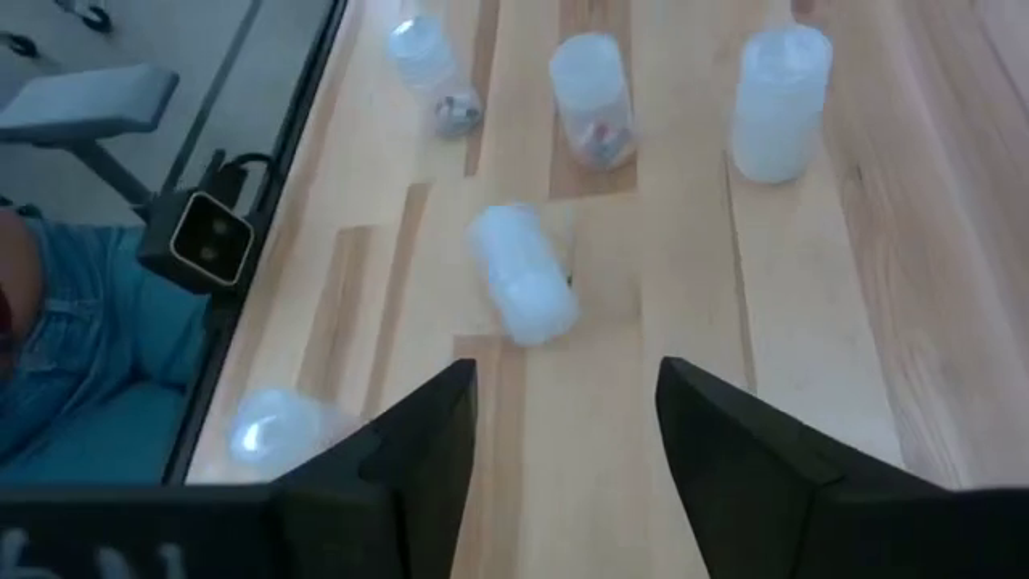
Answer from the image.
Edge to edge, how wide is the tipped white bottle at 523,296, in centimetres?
Probably around 3.3 centimetres.
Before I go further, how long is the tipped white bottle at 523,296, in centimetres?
6.7 centimetres end to end.
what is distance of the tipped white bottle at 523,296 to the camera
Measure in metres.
It's roughly 0.222 metres from the lens.
